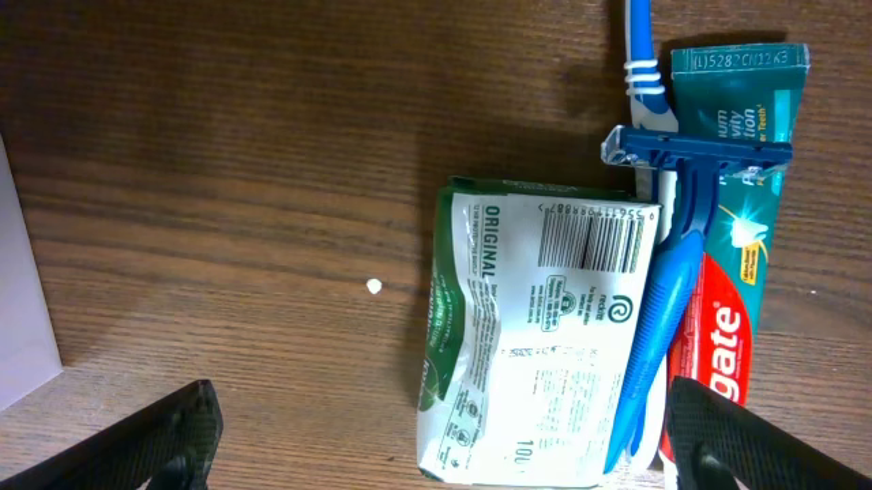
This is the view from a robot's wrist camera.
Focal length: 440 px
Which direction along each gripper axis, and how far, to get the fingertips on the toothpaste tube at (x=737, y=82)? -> Right 8.2cm, then up 6.2cm, then forward 5.4cm.
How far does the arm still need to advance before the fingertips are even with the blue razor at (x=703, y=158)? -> 3.5cm.
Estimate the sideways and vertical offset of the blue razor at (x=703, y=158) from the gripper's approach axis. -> Right 6.7cm, then up 4.5cm.
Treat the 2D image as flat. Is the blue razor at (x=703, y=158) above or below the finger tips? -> Above.
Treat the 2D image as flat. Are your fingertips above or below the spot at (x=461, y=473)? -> Above.
